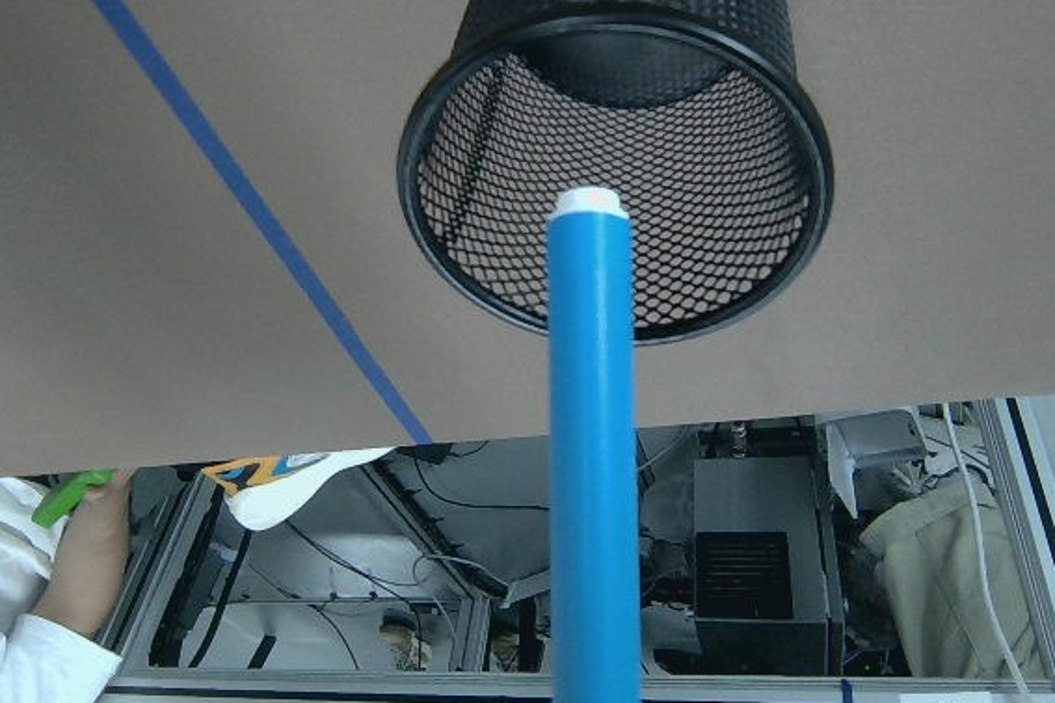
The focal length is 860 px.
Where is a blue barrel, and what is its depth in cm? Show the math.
Pixel: (592, 480)
Opposite edges: (552, 476), (634, 475)
Span in pixels = √((634 − 552)² + (476 − 475)²) = 82 px
True span ≈ 1.3 cm
Depth = focal length × true span / span in pixels = 860 × 1.3 / 82 = 13.6 cm
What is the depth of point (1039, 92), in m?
0.255
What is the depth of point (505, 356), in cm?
38.2
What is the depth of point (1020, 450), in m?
0.864
